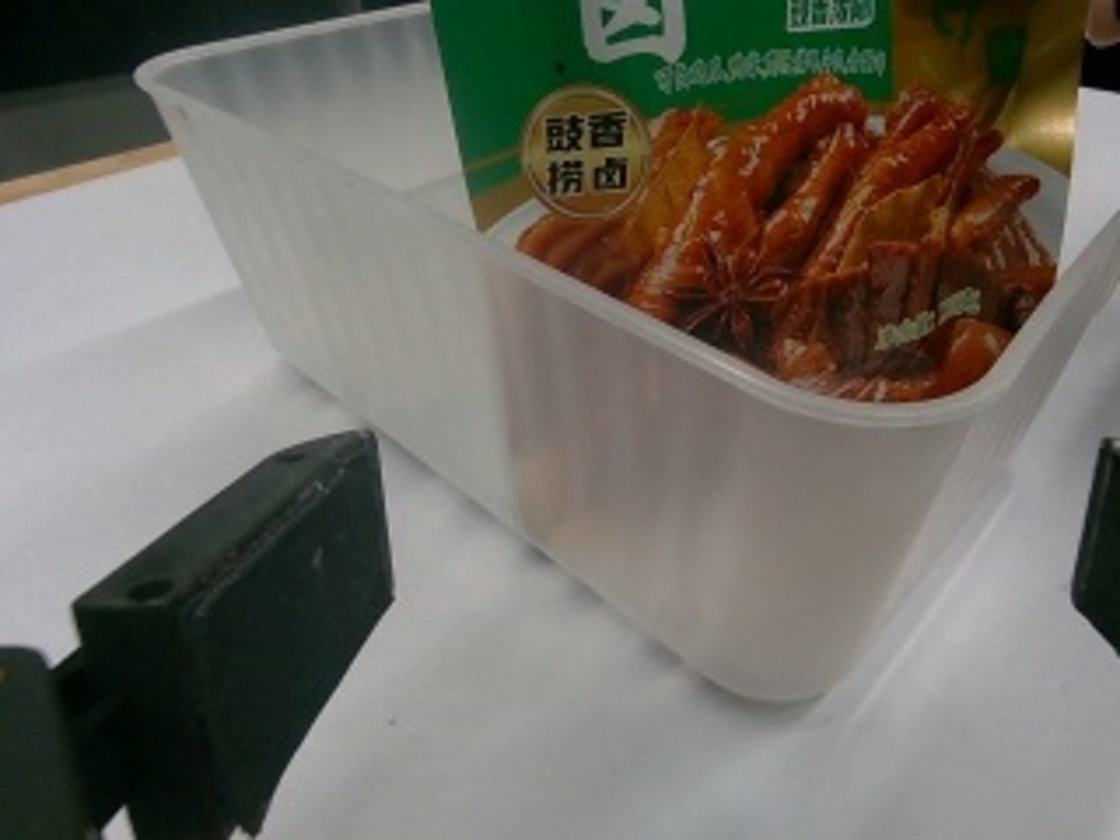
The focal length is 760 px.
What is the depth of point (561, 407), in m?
0.150
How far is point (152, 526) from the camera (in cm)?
20.6
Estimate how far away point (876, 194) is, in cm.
17.6
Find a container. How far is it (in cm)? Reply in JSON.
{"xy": [750, 505], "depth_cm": 12.8}
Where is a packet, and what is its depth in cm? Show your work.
Position in the image: (782, 166)
Edges: (474, 201), (1062, 201)
Size in pixels = 1062 - 474 = 588 px
Real size: about 13.8 cm
Distance = focal length * real size / size in pixels = 760 * 13.8 / 588 = 17.8 cm
